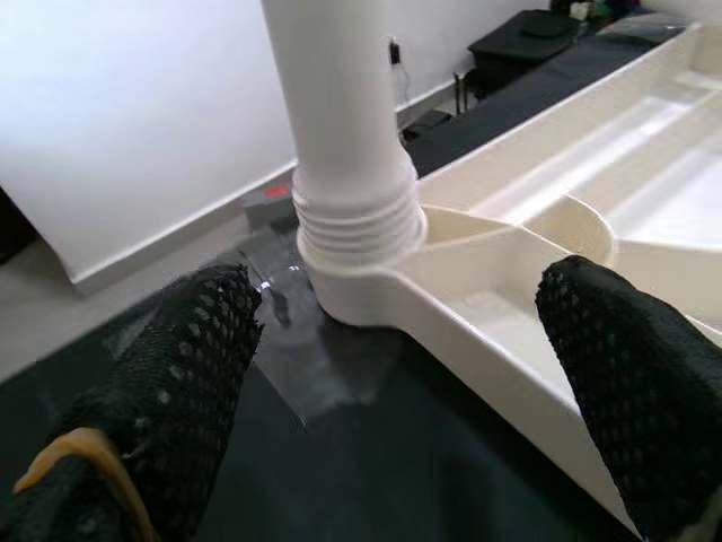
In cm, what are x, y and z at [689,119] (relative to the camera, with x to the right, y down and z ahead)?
(18.3, -8.1, 25.6)

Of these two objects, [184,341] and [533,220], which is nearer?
[184,341]

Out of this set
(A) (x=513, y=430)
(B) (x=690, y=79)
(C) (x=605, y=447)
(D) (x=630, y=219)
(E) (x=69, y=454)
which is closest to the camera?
(E) (x=69, y=454)

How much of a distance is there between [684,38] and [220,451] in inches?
15.05

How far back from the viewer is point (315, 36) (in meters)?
0.134

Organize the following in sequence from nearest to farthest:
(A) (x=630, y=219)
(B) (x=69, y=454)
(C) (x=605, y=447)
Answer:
(B) (x=69, y=454) → (C) (x=605, y=447) → (A) (x=630, y=219)

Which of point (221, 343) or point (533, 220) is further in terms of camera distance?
point (533, 220)

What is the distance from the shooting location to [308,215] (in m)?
0.177

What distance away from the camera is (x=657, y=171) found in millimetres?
252

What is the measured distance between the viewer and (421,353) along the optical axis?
0.185 metres

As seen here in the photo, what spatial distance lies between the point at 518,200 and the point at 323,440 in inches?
6.42

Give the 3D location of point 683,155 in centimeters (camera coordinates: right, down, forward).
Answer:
(18.3, -6.2, 26.2)

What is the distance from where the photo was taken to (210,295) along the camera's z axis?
8.0 centimetres

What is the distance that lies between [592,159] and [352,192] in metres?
0.178

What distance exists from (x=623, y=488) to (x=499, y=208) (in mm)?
189

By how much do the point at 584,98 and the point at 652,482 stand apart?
25.8cm

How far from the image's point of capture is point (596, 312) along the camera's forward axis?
0.078 metres

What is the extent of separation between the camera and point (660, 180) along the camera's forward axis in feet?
0.820

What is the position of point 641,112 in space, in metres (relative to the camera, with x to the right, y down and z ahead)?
(0.184, -0.101, 0.303)

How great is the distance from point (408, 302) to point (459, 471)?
6.1 centimetres

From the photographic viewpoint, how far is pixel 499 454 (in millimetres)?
150

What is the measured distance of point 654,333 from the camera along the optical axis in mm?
67

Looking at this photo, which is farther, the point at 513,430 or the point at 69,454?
the point at 513,430
